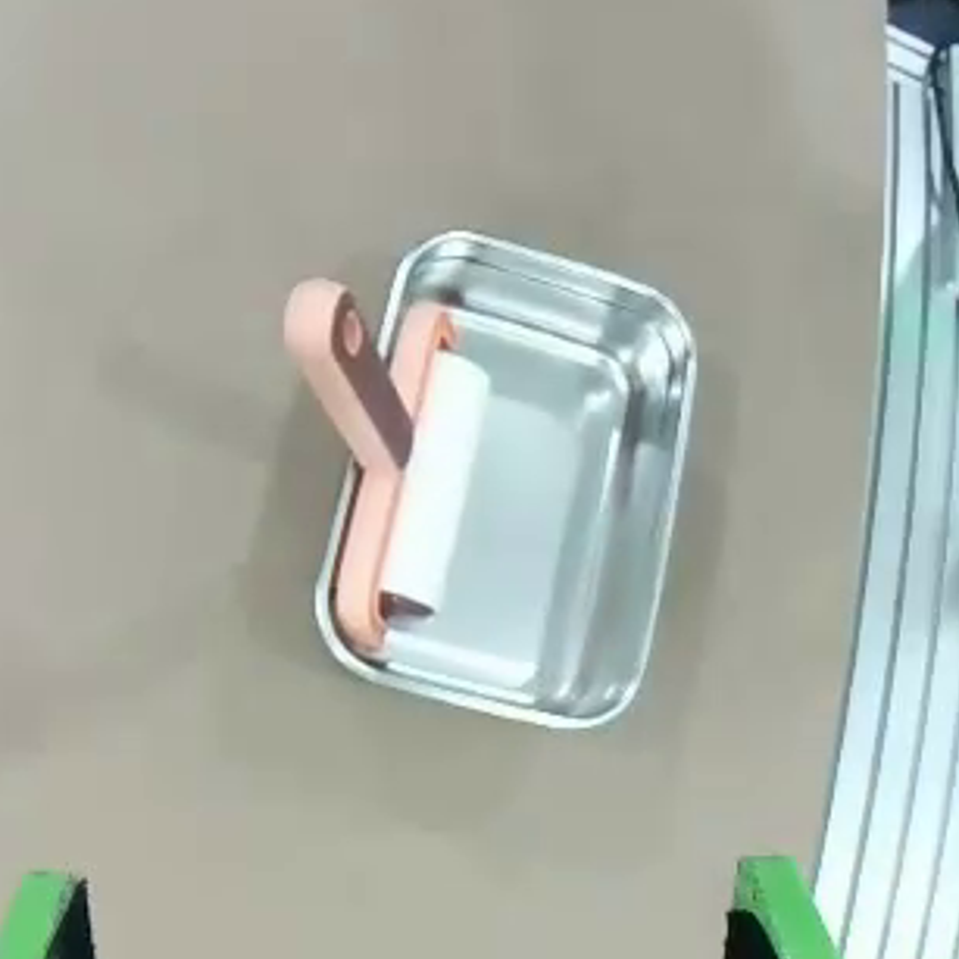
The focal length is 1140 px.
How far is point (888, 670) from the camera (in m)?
0.66
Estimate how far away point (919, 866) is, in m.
0.65
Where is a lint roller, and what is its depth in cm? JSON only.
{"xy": [385, 548], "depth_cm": 41.6}
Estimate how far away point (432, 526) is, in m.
0.43
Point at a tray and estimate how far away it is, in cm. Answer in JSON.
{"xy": [538, 638], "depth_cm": 47.4}
